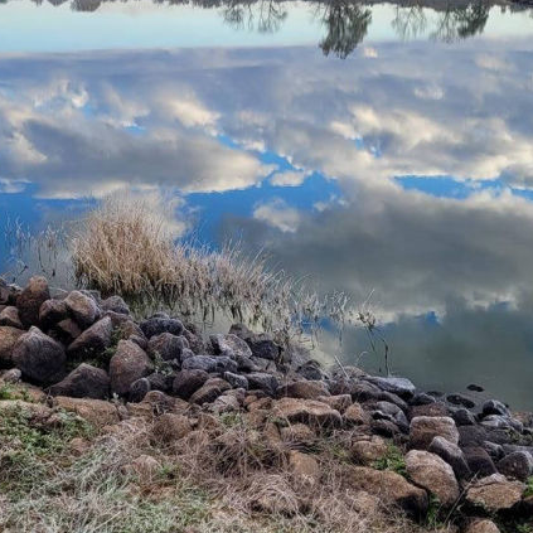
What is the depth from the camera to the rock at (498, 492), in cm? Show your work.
Opposite edges: (466, 503), (525, 486)
Real size parallel to the image plane ≈ 38.1 cm
Size in the image = √((525 − 466)² + (503 − 486)²) = 61 px
Focal length ≈ 810 px
Depth = focal length × real size / size in the image = 810 × 38.1 / 61 = 505.9 cm
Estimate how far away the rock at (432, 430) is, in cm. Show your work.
Opposite edges: (409, 431), (458, 431)
Real size parallel to the image plane ≈ 38.2 cm
Size in the image = 458 − 409 = 49 px
Depth = focal length × real size / size in the image = 810 × 38.2 / 49 = 631.5 cm
